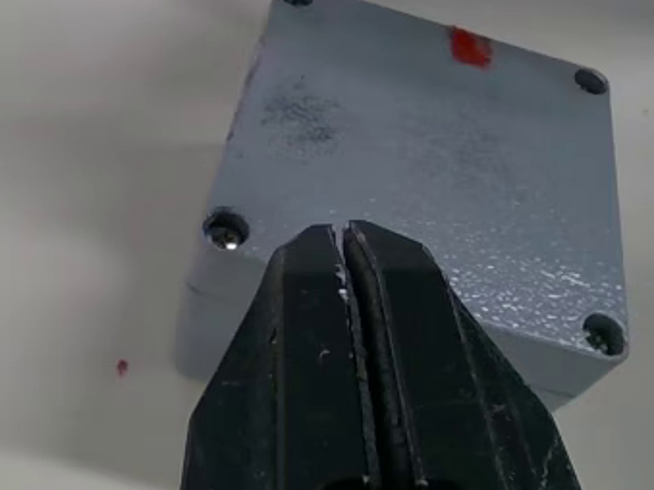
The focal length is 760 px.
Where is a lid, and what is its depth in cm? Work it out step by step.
Location: (423, 139)
Opposite edges: (238, 110), (619, 223)
Size in the image = sqrt((619 - 238)^2 + (223 - 110)^2) = 397 px
Real size: about 7.4 cm
Depth = focal length * real size / size in the image = 760 * 7.4 / 397 = 14.2 cm
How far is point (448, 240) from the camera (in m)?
0.132
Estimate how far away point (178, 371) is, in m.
0.153
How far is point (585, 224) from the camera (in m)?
0.140
